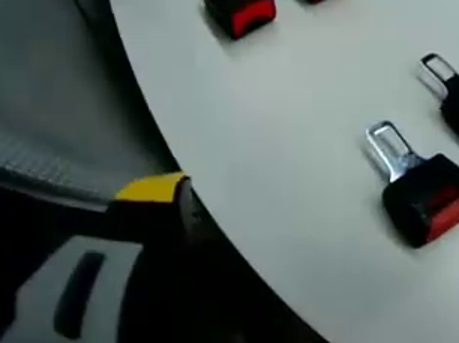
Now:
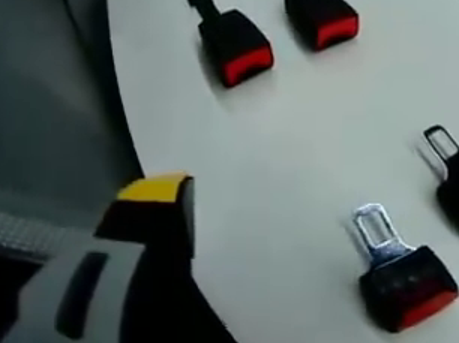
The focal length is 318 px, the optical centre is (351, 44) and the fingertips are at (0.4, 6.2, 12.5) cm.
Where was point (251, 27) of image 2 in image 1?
out of view
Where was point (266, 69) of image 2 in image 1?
[268, 21]
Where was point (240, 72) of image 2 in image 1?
[246, 23]
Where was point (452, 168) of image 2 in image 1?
[451, 89]
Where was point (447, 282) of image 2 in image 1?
out of view
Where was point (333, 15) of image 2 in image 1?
out of view
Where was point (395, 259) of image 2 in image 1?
[412, 169]
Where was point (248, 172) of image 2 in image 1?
[260, 109]
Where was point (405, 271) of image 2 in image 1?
[425, 180]
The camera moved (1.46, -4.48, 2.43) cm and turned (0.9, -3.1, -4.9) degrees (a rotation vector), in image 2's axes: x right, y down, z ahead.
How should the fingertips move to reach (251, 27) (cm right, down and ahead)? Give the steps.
Match in image 1: out of view, so can't triangulate
Depth ~ 26.7 cm
Right of the camera ~ -8.8 cm
Down from the camera ~ -1.5 cm
From the fingertips = (right, down, depth) - fingertips = (-8.8, -1.5, 26.7) - (0.4, 6.2, 12.5) = (-9.2, -7.7, 14.2) cm
Between the fingers? no
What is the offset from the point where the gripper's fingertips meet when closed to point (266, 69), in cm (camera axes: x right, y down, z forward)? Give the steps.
Match in image 1: (268, 21)
Lens distortion: small
Corrected for the turn = (268, 21) rotated by (-0.9, 3.1, 4.9) degrees = (288, 20)
Disparity in y = 20 - 69 = -49 px
Pixels from centre = 20 - 44 = -24 px
Depth = (focal length * move down - pixels from centre * move ahead) / disparity = (318 * (-4.48) - (-24) * 2.43) / (-49) = (-1424.64 - (-58.32)) / (-49) = -1366.32 / (-49) = 27.9 cm
Right of the camera ~ -7.7 cm
Down from the camera ~ 2.3 cm
From the fingertips = (right, down, depth) - fingertips = (-7.7, 2.3, 27.9) - (0.4, 6.2, 12.5) = (-8.1, -3.9, 15.4) cm
Between the fingers? no
